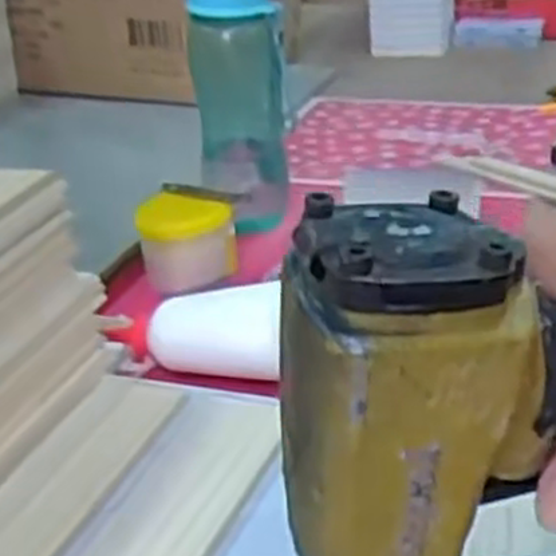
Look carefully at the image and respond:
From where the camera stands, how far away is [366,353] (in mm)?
234

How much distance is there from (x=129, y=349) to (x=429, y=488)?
475mm

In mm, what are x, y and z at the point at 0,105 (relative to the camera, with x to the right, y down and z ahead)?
(-347, -217, 1238)

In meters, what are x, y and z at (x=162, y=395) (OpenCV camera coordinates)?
(-0.072, 0.074, 0.628)

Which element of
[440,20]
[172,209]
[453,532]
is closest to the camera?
[453,532]

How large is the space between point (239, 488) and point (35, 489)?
11.3cm

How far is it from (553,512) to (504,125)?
2.863 feet

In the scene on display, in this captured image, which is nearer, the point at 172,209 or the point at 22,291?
the point at 22,291

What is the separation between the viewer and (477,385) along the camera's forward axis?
245 mm

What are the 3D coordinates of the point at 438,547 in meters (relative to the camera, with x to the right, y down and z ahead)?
(0.043, 0.072, 0.269)

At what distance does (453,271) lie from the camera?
9.39 inches

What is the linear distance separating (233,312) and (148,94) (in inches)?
24.47

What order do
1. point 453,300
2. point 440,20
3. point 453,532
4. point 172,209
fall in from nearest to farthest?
point 453,300, point 453,532, point 172,209, point 440,20

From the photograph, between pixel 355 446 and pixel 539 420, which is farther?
pixel 539 420

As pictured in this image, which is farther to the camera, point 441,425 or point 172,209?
point 172,209

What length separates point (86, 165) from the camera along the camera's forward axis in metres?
1.035

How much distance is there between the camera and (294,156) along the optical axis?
1072 mm

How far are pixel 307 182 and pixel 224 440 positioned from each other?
477 millimetres

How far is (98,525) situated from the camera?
529 mm

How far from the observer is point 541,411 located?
27.2cm

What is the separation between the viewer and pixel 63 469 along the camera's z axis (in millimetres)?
566

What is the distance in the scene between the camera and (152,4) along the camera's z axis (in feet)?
3.791

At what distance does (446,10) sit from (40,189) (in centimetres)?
95.3
